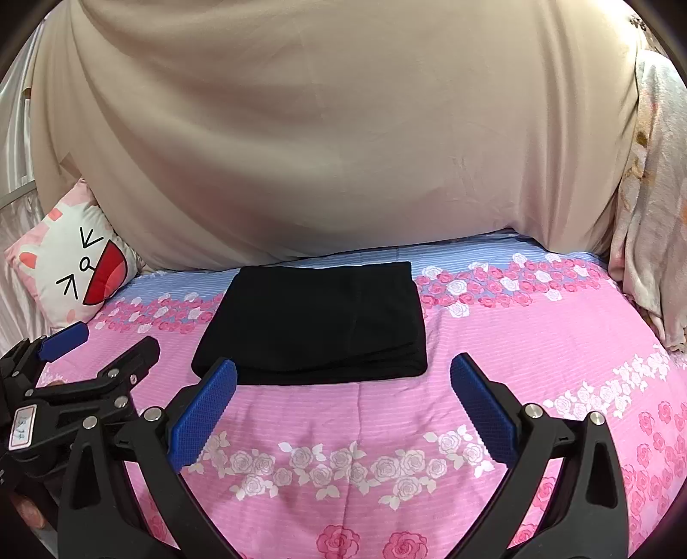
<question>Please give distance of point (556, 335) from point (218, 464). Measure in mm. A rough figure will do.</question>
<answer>458 mm</answer>
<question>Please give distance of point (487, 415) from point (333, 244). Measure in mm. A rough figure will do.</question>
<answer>441 mm</answer>
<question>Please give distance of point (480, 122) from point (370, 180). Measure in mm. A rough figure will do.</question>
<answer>199 mm</answer>
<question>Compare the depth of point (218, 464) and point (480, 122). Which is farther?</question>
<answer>Point (480, 122)</answer>
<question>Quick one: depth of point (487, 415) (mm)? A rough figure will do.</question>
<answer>73 mm</answer>
